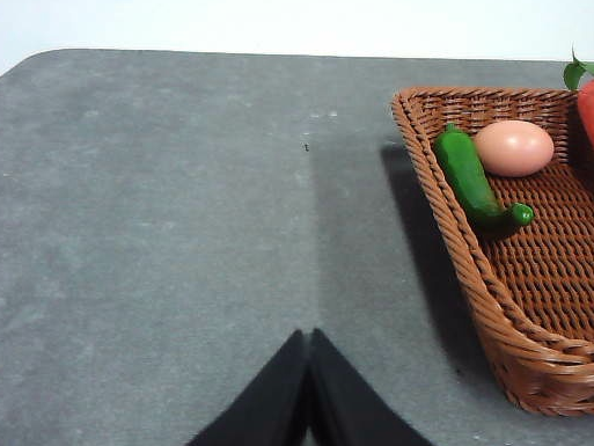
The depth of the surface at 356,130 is 508 mm.
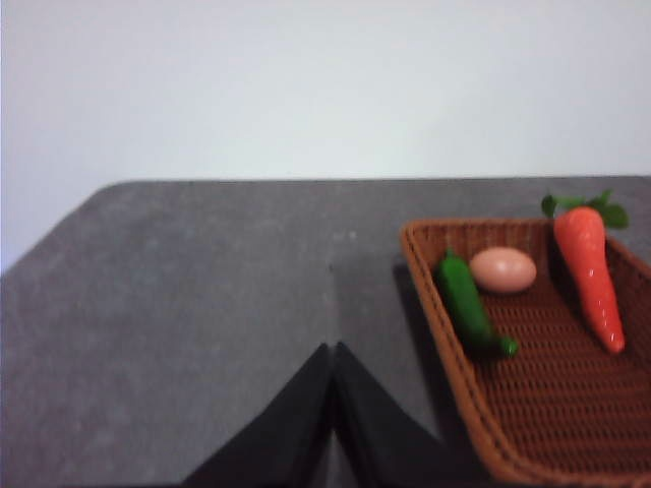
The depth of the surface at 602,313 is 370 mm.
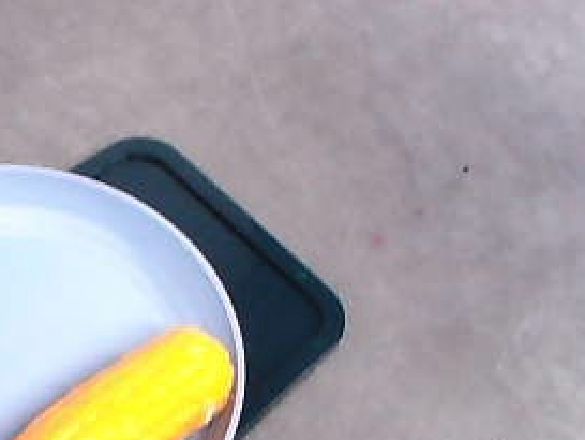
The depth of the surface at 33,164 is 528 mm.
